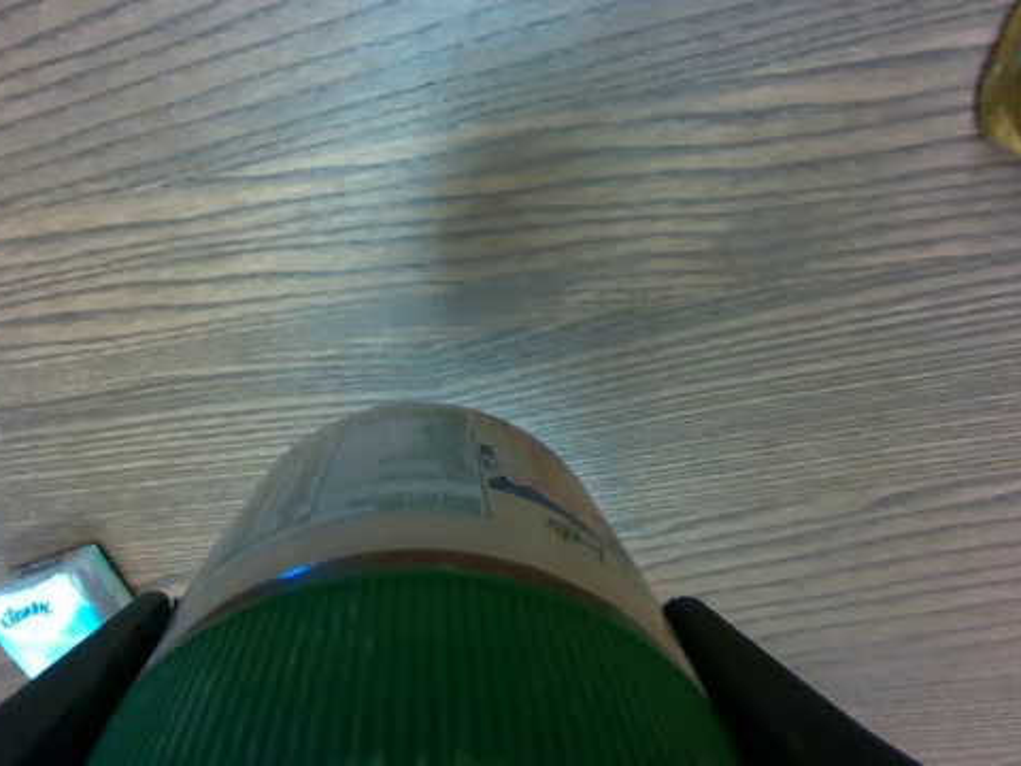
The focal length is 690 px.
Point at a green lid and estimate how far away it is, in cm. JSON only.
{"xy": [443, 662], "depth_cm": 5.9}
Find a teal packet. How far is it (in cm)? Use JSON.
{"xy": [60, 596], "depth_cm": 28.4}
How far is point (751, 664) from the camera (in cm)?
7.3
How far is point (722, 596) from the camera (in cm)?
29.5
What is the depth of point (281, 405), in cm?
27.4
